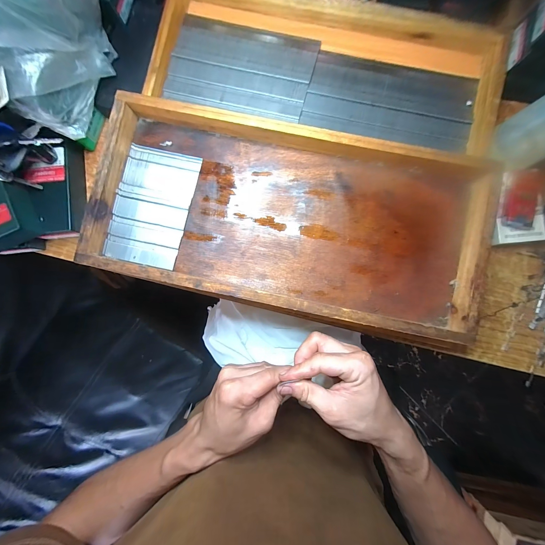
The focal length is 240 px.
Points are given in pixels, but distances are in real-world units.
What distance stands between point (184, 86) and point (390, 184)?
29.9cm

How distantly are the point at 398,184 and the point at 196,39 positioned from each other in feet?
1.09

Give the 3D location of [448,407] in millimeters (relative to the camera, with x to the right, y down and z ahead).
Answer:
(745, 571, 1010)

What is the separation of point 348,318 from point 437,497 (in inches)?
8.51

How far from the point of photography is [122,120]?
27.2cm

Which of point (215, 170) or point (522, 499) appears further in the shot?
point (522, 499)

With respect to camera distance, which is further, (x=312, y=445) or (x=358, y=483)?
(x=312, y=445)

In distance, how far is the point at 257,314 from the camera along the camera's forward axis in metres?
0.42

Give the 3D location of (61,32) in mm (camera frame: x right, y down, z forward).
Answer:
(-205, -233, 232)

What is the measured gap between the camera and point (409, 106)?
0.32 metres

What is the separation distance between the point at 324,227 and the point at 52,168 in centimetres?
34.7

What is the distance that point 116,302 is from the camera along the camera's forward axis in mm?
683

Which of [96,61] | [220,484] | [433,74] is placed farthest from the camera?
[433,74]

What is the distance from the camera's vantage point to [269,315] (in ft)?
1.36

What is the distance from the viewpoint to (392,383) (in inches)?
40.35

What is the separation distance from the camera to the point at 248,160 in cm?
29.0

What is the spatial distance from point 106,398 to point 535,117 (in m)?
0.98

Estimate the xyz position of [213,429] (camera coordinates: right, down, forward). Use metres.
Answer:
(-0.063, 0.167, 0.254)

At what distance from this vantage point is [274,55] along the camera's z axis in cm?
32.2

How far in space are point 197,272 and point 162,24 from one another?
31.6 centimetres

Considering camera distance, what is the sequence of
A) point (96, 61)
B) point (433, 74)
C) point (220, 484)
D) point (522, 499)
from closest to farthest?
point (220, 484)
point (96, 61)
point (433, 74)
point (522, 499)

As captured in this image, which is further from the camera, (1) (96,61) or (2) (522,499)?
(2) (522,499)

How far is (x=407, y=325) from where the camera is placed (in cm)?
24.8
